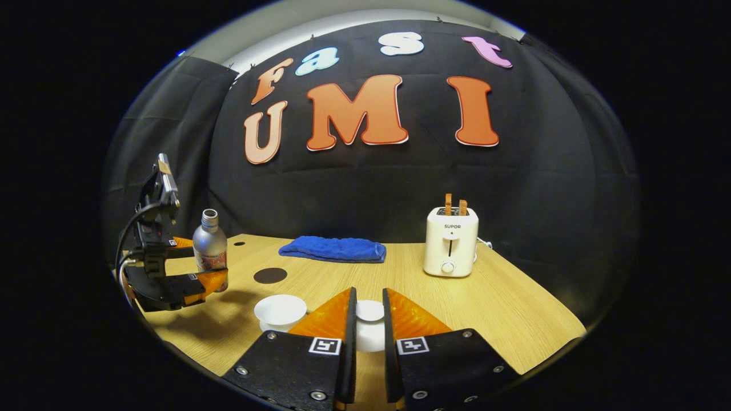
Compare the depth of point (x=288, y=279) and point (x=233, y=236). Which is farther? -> point (x=233, y=236)
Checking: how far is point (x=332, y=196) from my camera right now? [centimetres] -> 64.2 centimeters
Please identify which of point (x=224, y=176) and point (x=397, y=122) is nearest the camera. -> point (x=397, y=122)
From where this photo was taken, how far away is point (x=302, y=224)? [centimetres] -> 70.0 centimeters
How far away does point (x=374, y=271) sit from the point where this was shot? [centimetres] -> 45.3 centimeters
